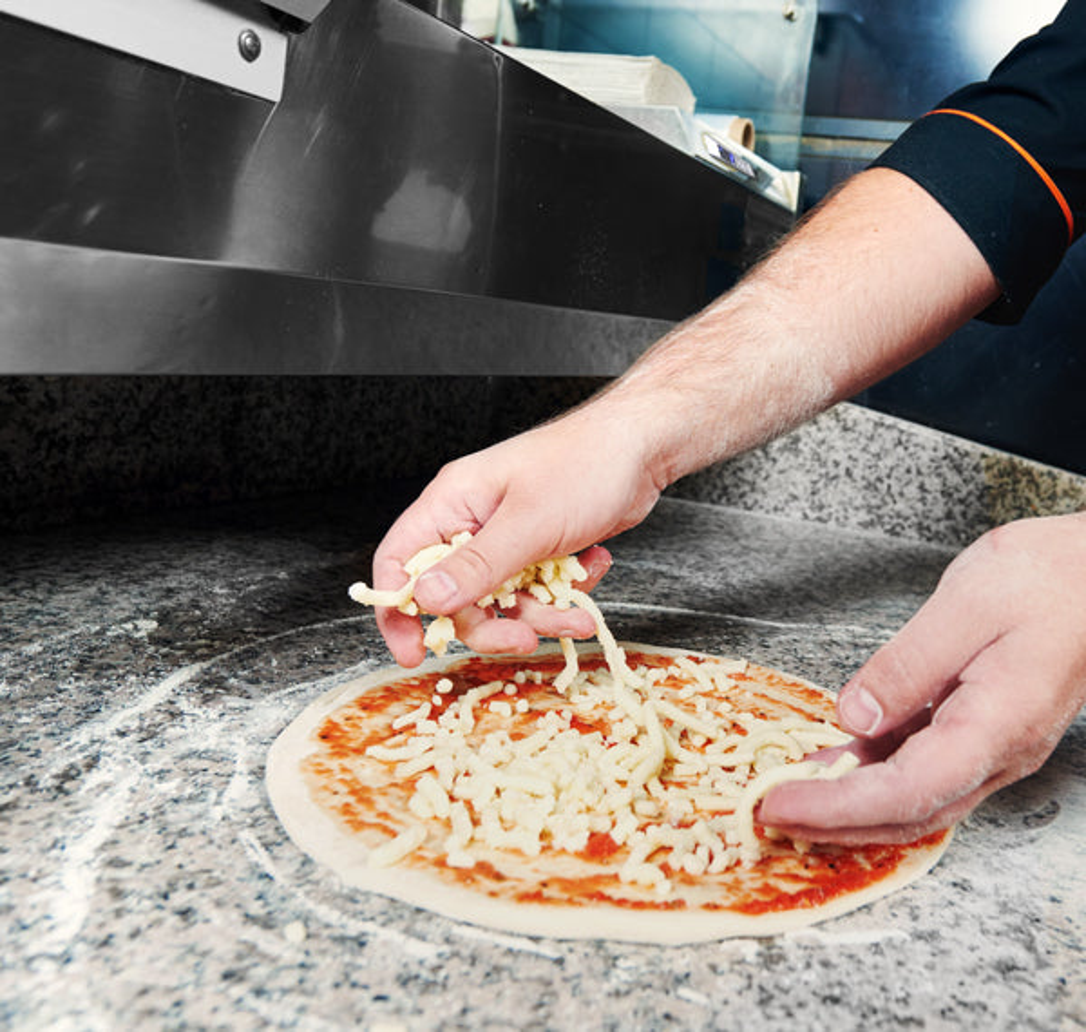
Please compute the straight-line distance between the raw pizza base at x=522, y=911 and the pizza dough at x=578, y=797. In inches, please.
Approx. 3.1 in
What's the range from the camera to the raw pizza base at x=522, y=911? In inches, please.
Approx. 23.6 in
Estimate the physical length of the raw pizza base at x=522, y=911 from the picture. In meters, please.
Approx. 0.271 m
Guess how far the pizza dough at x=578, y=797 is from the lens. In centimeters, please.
Approx. 66.6 cm
